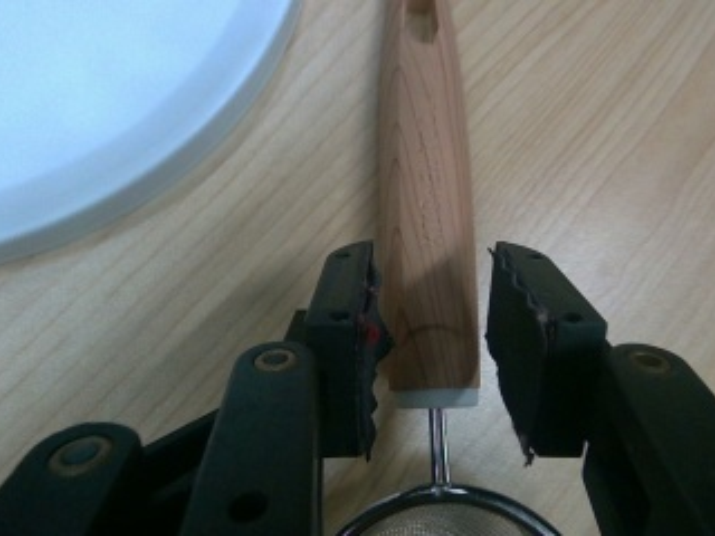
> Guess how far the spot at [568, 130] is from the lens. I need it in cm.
14.9 cm
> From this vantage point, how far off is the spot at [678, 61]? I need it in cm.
15.8 cm
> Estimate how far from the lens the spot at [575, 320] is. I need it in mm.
74 mm
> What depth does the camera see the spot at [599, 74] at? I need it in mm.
153 mm
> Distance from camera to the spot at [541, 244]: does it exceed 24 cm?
No
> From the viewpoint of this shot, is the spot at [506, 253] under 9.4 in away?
Yes
